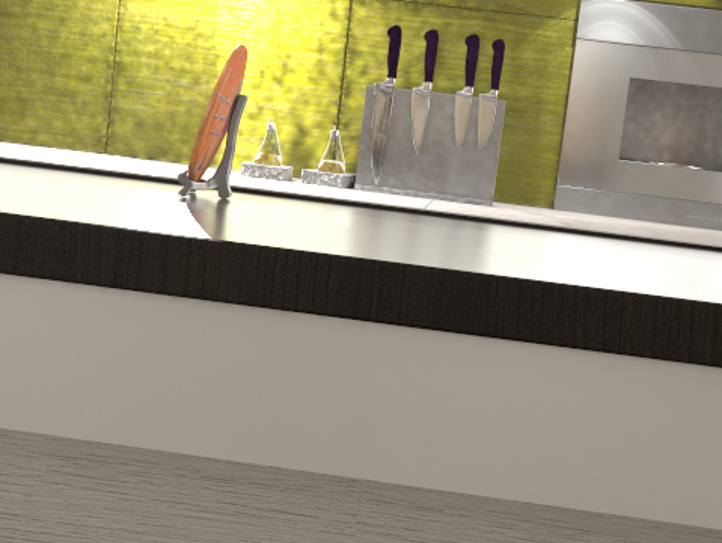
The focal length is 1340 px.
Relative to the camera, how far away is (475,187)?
2808mm

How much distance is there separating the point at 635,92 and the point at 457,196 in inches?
18.1

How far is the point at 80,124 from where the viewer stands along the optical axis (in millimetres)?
3039

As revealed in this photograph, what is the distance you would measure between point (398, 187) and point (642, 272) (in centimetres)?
148

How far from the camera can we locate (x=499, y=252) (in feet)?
4.62

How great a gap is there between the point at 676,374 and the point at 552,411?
111 mm

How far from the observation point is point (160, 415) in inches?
47.4

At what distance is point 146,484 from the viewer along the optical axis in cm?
143

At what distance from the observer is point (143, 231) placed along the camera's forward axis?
3.89 feet

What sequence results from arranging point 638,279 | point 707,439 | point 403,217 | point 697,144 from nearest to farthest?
point 707,439 → point 638,279 → point 403,217 → point 697,144

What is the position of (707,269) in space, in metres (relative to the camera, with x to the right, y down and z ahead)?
(0.39, 0.00, 1.49)

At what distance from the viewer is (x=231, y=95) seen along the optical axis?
1624 millimetres

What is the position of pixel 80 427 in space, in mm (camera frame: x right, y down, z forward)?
(-253, 141, 1213)

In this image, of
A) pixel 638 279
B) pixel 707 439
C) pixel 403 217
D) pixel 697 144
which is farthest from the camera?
pixel 697 144

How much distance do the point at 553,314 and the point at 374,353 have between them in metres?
0.16

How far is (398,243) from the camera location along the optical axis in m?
1.38

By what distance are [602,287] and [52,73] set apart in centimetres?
210

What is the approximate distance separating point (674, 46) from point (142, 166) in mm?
1162

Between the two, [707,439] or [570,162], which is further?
[570,162]

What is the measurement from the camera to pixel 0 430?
144 cm

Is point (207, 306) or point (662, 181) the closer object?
point (207, 306)

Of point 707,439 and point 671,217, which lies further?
point 671,217

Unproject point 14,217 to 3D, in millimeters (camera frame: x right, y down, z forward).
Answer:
(-308, -48, 1192)
